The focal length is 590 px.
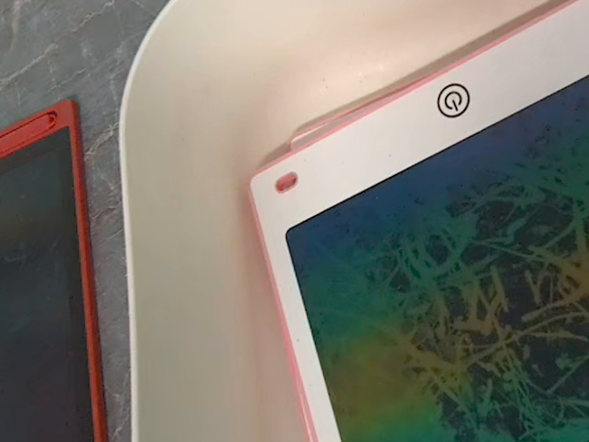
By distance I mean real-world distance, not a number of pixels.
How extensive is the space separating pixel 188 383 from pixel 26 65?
9.32 inches

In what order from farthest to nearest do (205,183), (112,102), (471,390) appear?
(112,102) → (205,183) → (471,390)

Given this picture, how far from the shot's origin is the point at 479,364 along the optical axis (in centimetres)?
20.3

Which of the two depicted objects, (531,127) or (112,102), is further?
(112,102)

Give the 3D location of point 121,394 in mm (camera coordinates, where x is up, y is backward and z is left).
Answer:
(-74, -297, 75)

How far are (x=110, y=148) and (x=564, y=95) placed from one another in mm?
230

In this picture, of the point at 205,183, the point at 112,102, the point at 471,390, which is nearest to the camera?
the point at 471,390

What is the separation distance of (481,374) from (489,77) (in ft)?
0.34

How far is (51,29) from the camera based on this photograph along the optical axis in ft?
1.23

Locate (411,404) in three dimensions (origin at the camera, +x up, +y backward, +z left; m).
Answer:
(-0.062, -0.213, -0.044)

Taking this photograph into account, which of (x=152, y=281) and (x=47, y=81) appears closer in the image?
(x=152, y=281)

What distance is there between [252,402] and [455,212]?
0.10 m

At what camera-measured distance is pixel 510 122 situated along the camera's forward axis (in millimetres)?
214

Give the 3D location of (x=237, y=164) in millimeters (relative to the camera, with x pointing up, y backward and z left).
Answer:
(23, -264, 21)

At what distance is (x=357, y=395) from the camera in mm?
224

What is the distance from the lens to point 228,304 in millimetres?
242

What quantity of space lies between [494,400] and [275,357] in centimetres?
9.5

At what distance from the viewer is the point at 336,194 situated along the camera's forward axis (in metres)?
0.24

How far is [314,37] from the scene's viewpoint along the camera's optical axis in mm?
245

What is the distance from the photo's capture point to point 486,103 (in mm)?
219

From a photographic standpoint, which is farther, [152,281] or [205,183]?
[205,183]

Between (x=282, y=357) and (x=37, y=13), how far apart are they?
25.2 cm

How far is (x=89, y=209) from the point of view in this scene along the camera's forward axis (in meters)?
0.33
